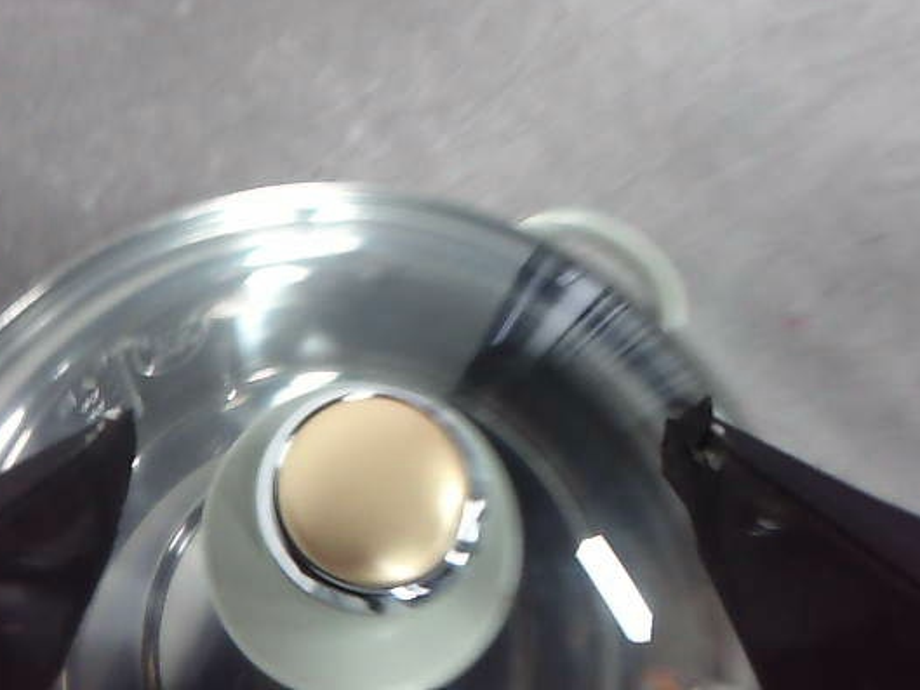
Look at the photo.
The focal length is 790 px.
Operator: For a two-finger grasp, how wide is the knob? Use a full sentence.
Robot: The width across the knob works out to 3.9 cm.
